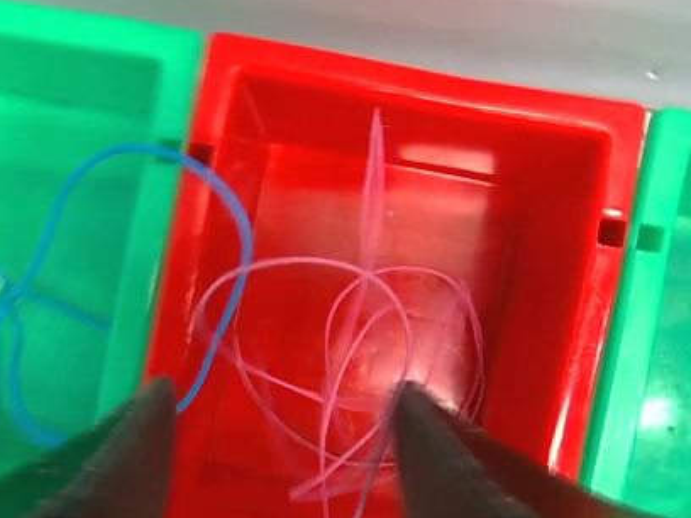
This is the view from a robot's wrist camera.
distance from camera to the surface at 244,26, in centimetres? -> Maybe 26.6 cm.
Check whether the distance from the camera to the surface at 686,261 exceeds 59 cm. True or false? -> false
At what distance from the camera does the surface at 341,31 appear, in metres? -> About 0.263 m.
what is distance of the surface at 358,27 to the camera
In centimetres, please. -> I'd say 25.8 cm.
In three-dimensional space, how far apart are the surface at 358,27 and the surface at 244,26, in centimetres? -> Best guess: 4.5 cm.
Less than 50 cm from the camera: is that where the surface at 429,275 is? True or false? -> true
